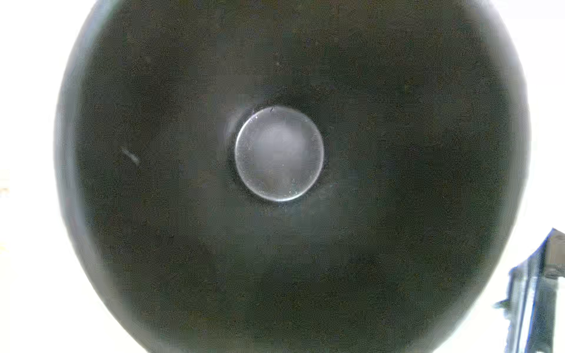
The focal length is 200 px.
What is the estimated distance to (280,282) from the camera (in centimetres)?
8.8

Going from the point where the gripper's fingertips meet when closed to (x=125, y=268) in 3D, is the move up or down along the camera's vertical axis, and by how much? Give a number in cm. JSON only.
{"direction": "up", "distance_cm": 2.3}

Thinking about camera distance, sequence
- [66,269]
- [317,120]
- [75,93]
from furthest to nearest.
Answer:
[66,269]
[317,120]
[75,93]

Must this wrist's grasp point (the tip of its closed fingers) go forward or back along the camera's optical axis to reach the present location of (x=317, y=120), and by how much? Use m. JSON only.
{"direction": "forward", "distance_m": 0.027}

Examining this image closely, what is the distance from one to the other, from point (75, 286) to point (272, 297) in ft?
0.631

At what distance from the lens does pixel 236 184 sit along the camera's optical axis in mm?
125

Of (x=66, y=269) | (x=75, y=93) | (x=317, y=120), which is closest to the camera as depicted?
(x=75, y=93)

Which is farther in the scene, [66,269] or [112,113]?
[66,269]

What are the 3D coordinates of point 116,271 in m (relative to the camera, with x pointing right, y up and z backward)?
(-0.046, -0.028, -0.058)

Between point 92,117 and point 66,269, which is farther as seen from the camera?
point 66,269

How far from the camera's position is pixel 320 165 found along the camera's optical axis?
13.0 centimetres

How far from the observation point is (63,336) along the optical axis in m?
0.169

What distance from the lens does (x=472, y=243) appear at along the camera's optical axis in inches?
2.33

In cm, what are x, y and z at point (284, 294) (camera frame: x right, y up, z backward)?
(0.4, -4.5, -7.7)

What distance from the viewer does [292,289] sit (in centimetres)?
8.5

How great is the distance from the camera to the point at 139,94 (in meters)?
0.062

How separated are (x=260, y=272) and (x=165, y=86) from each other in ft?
0.266

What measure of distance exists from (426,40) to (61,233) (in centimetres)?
26.1

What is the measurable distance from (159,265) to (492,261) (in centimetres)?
10.1

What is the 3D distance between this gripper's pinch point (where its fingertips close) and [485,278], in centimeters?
7.5

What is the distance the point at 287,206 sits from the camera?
0.423 feet

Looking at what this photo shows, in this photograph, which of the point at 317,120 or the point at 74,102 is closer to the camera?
the point at 74,102

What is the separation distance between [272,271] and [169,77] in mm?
86

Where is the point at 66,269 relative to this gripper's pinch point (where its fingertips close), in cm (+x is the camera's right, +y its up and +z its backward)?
(-17.3, -2.6, -6.9)

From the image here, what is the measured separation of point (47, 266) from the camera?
0.532 ft

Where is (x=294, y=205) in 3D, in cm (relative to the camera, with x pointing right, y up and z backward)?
(1.3, -2.1, -12.7)
